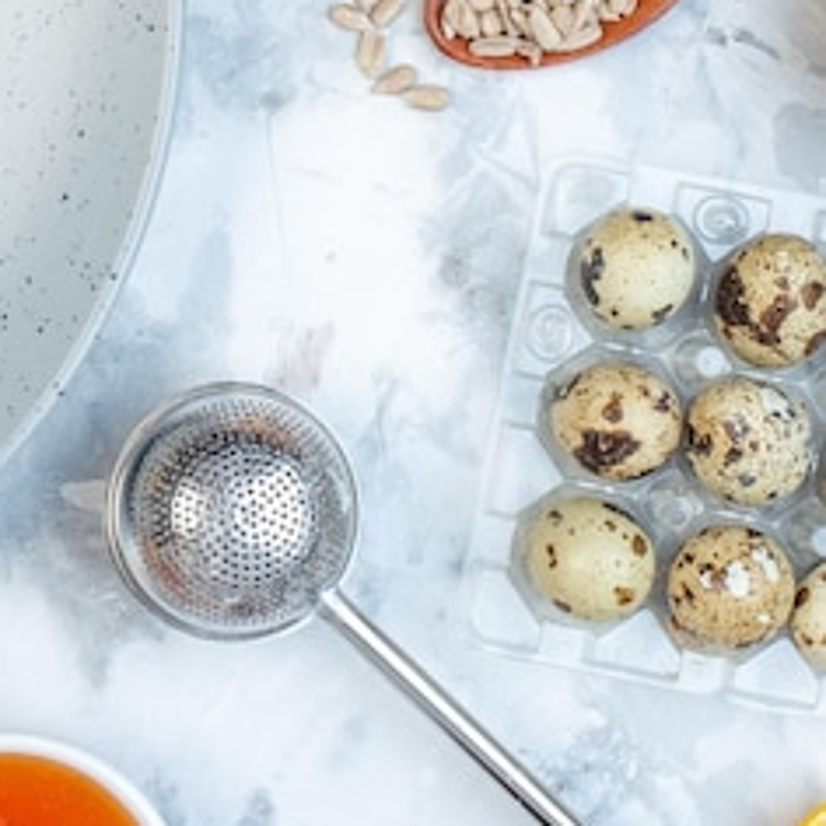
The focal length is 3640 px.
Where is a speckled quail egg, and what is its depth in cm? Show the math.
Pixel: (586, 558)
Endpoints: (526, 516), (645, 600)
Size in pixels = √((645 − 526)² + (600 − 516)²) = 146 px
True size ≈ 3.0 cm
Distance from the camera = focal length × true size ÷ size in pixels = 3640 × 3.0 ÷ 146 = 74.8 cm
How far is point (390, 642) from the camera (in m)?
0.76
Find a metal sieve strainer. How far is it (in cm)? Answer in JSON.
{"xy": [281, 565], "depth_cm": 75.4}
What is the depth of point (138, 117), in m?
0.74
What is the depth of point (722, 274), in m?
0.77
